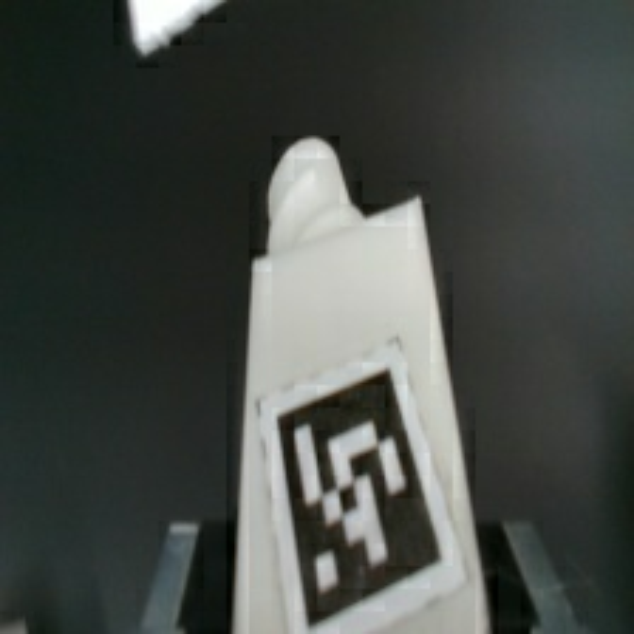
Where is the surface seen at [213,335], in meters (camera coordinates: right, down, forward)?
(-0.048, 0.006, 0.199)

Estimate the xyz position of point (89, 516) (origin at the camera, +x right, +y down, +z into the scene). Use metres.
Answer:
(-0.100, 0.049, 0.192)

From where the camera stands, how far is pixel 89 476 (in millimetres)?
195

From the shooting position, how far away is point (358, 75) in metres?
0.21

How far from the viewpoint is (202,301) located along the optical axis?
7.95 inches

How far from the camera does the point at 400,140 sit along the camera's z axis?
206mm

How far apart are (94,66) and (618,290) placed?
249 millimetres

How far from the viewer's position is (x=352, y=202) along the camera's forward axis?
204 millimetres

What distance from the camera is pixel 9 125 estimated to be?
0.22m

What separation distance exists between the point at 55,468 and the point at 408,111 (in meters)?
0.18

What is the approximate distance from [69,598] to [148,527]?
0.04 m

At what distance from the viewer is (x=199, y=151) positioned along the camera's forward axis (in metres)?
0.21

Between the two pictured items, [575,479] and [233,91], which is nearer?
[575,479]

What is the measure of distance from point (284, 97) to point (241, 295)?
5.8 cm

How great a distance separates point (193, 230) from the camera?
0.680 feet

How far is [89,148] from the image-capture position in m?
0.22

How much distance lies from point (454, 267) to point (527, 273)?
31 millimetres

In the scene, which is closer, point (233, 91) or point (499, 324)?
point (499, 324)

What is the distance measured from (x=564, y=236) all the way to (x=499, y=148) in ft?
0.11

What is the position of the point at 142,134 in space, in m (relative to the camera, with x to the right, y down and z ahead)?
(-0.086, -0.048, 0.216)

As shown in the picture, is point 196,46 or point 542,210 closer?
point 542,210
